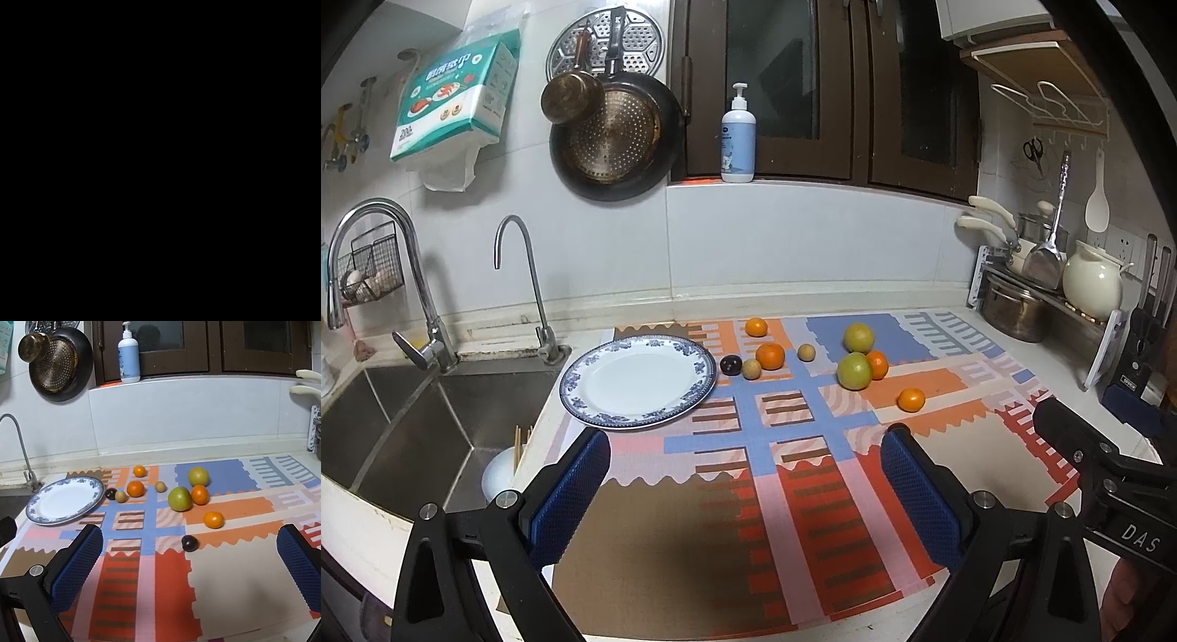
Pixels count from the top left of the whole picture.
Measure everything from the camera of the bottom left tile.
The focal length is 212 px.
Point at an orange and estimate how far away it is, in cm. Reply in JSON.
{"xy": [200, 495], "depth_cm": 41.9}
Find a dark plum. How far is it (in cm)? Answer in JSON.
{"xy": [189, 542], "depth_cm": 31.1}
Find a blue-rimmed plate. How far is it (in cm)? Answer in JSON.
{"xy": [33, 513], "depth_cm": 38.5}
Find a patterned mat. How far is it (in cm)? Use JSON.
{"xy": [231, 573], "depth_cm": 27.0}
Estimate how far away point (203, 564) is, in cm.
29.0
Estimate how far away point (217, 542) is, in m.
0.331
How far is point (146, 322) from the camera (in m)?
0.547
